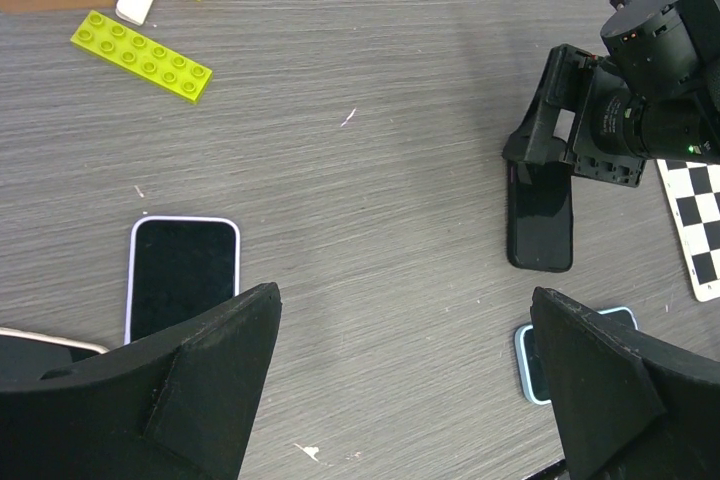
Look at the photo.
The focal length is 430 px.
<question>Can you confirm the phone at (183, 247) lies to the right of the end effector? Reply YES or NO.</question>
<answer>NO.</answer>
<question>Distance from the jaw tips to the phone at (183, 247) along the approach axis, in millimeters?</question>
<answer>126 millimeters.</answer>
